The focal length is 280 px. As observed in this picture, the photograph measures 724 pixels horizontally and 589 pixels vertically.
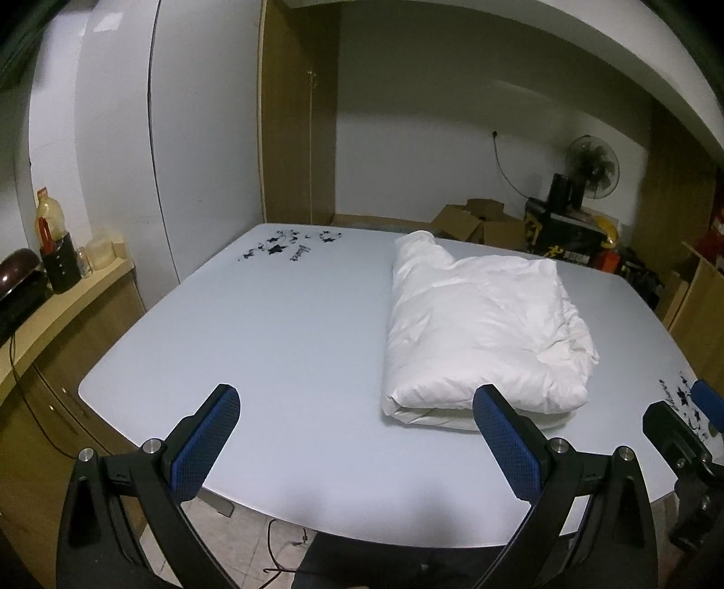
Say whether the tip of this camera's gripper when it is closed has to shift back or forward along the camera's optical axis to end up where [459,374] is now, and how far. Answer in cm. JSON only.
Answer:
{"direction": "forward", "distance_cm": 11.3}

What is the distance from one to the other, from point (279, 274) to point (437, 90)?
180.3 cm

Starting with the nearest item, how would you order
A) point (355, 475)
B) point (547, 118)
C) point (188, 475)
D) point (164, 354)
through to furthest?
point (188, 475), point (355, 475), point (164, 354), point (547, 118)

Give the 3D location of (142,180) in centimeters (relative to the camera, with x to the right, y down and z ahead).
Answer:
(-50.6, -28.5, 46.9)

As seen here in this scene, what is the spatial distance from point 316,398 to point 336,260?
0.393m

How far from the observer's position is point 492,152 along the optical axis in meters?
1.598

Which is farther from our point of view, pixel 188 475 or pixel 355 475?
pixel 355 475

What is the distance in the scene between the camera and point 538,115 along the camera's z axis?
1.343 metres

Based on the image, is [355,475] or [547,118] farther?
[547,118]

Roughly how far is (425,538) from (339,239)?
0.715 metres

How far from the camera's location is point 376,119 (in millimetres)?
1691

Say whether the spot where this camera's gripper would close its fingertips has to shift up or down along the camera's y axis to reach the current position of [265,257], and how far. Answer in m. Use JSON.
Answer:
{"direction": "up", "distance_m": 0.144}

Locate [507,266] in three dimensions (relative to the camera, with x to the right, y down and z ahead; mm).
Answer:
(251, -58, 420)

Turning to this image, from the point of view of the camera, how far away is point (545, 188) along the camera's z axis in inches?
62.72

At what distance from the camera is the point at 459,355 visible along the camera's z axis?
0.267 metres

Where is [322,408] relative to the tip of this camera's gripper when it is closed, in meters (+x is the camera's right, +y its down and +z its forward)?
(-0.040, 0.091, 0.182)

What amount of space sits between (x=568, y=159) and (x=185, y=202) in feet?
6.646

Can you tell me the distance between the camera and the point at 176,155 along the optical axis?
0.504 metres

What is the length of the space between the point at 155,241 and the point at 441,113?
186.8 centimetres

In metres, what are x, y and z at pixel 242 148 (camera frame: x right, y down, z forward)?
(-0.379, -0.503, 0.773)

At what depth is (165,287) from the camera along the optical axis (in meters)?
0.627

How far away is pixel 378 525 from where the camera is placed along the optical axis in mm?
195

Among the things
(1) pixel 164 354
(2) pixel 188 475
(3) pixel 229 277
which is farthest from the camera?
(3) pixel 229 277

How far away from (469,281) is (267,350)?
0.323 metres

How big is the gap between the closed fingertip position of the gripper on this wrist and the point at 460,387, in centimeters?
14.5

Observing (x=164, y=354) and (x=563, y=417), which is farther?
(x=164, y=354)

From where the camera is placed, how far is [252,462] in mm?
245
